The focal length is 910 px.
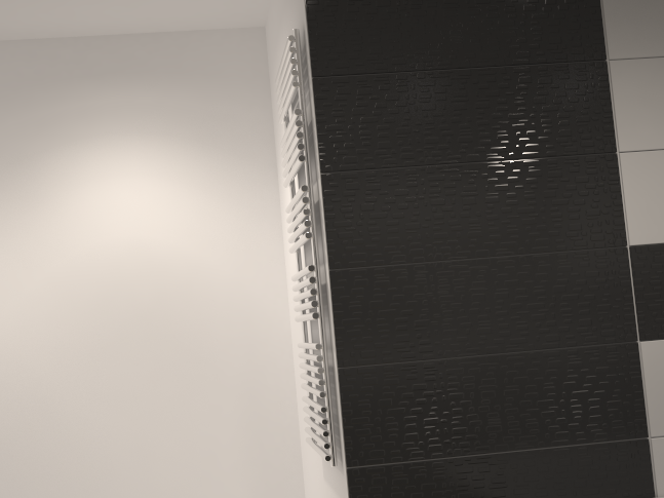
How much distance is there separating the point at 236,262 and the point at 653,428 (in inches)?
69.3

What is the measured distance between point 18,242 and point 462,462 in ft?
6.69

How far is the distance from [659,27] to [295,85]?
1.12 metres

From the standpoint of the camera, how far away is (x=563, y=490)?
2.64 meters

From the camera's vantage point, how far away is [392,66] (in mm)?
2682

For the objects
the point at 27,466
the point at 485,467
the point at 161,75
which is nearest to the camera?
the point at 485,467

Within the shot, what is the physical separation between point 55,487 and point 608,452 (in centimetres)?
213

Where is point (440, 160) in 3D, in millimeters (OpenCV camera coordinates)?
(315, -256, 2676)

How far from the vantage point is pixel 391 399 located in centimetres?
259

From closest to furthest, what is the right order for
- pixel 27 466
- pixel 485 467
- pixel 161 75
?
1. pixel 485 467
2. pixel 27 466
3. pixel 161 75

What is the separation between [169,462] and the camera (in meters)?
3.63

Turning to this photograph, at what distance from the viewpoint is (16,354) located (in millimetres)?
3587

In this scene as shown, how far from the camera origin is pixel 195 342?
12.1 ft

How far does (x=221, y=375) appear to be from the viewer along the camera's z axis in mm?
3698

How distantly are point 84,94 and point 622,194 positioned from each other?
217 cm

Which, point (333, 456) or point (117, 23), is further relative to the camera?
point (117, 23)

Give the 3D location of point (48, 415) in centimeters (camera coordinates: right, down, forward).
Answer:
(-114, 67, 358)

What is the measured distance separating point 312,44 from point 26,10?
4.48ft

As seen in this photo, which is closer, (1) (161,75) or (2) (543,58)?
(2) (543,58)

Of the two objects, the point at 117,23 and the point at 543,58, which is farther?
the point at 117,23

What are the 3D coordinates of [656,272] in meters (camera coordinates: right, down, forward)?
(0.95, 0.07, 2.74)

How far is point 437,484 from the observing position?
2585mm

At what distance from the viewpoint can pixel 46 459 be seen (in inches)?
140
